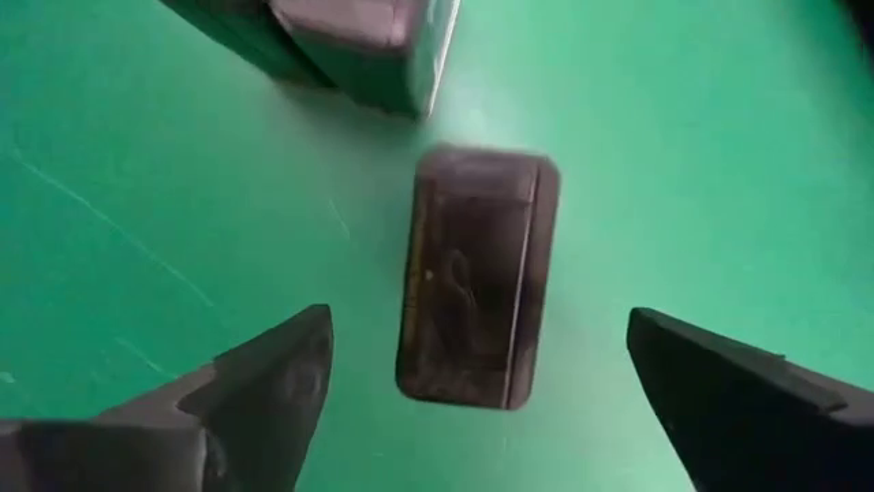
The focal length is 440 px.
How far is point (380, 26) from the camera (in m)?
0.089
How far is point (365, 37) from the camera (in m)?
0.090
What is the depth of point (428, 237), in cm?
9.5
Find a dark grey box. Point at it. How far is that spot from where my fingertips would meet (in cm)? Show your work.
Where the fingertips would meet: at (485, 324), depth ≈ 10.9 cm
Dark grey box: at (477, 278), depth ≈ 9.6 cm
Forward = object depth − fingertip depth = 9.6 − 10.9 = -1.3 cm
Right of the fingertips ≈ -0.3 cm
Down from the fingertips ≈ -1.2 cm
Distance = √(forward² + right² + down²) = √((-1.3)² + (-0.3)² + (-1.2)²) = 1.8 cm
